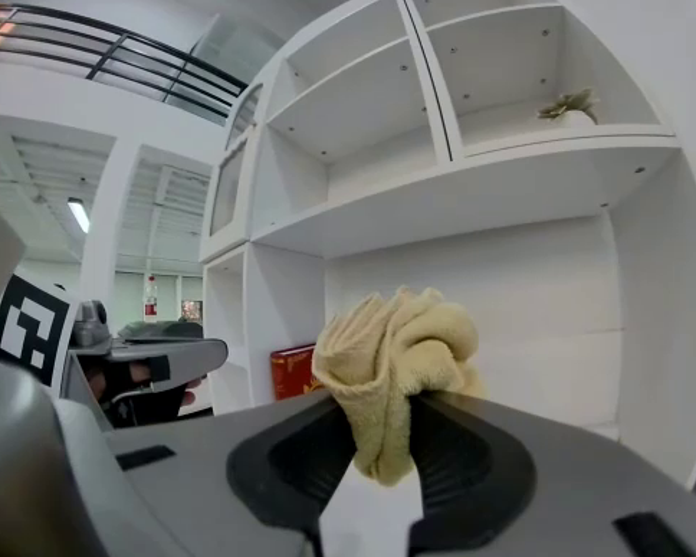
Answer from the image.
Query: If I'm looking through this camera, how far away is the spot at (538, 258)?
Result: 32.4 centimeters.
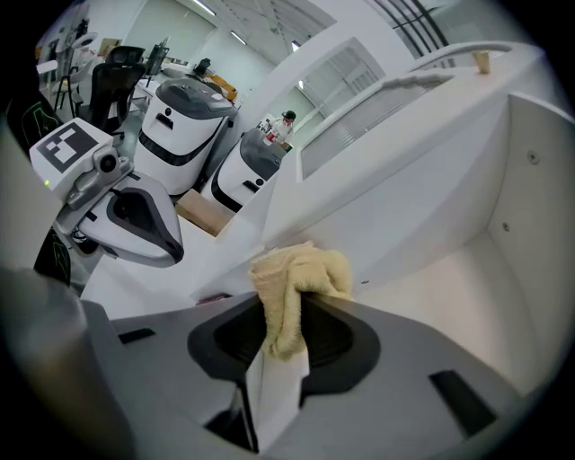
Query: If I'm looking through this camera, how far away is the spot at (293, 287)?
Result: 9.5 centimeters.
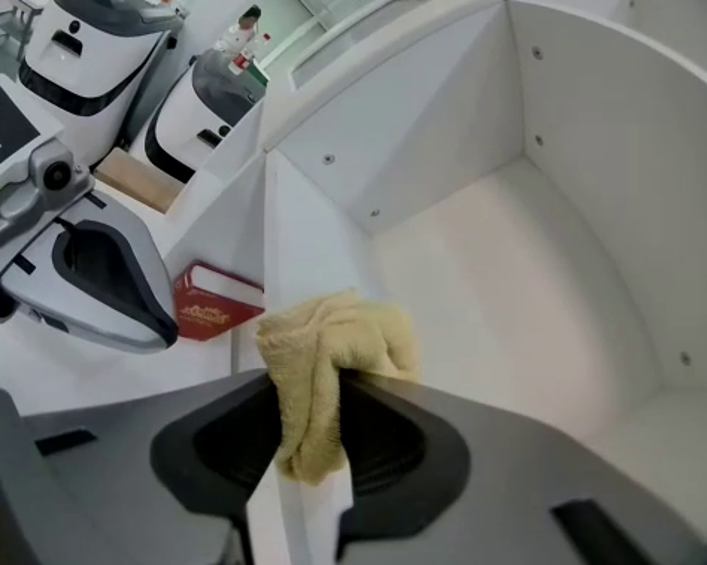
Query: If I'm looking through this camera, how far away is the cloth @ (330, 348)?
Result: 9.1 centimeters.
